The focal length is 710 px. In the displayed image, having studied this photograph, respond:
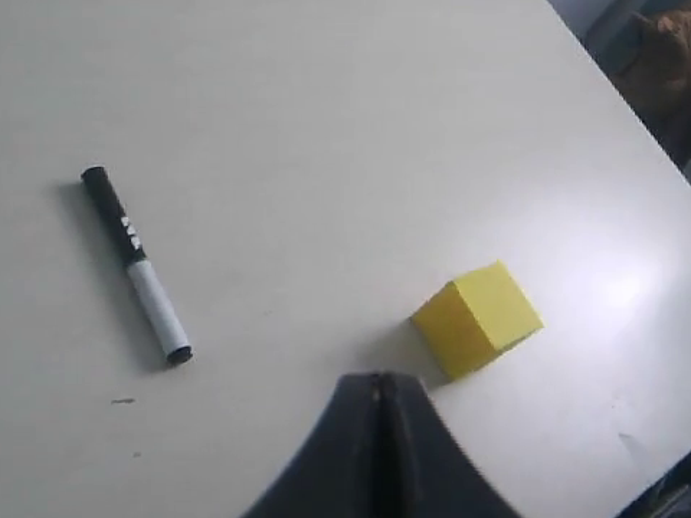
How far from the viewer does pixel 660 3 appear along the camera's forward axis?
62.70 inches

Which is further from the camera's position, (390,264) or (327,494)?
(390,264)

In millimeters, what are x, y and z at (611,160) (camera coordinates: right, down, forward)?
(307, -114, 805)

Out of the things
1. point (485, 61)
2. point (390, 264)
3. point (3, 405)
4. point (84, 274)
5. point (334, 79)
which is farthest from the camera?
point (485, 61)

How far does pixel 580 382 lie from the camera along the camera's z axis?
0.59 metres

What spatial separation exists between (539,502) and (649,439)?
0.469 feet

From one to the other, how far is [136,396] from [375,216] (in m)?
0.25

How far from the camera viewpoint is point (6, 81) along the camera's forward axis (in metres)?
0.51

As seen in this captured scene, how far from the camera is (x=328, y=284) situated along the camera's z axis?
530 millimetres

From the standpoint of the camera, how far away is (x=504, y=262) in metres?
0.63

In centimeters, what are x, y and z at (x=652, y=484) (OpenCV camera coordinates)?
(24.3, 17.8, 56.0)

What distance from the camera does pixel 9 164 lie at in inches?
18.73

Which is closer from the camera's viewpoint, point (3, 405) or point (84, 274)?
point (3, 405)

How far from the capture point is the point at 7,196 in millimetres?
462

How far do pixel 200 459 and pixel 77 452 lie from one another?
0.07 m

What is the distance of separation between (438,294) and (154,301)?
195 mm

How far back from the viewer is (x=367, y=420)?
9.8cm

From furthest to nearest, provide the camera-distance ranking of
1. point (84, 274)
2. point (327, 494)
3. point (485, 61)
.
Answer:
point (485, 61)
point (84, 274)
point (327, 494)

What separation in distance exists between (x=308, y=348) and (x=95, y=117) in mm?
231

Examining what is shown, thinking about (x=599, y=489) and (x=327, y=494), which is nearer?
(x=327, y=494)

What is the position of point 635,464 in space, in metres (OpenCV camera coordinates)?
(0.232, 0.164, 0.564)

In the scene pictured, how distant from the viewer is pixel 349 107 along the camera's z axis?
65.6cm

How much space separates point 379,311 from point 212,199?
0.15 meters
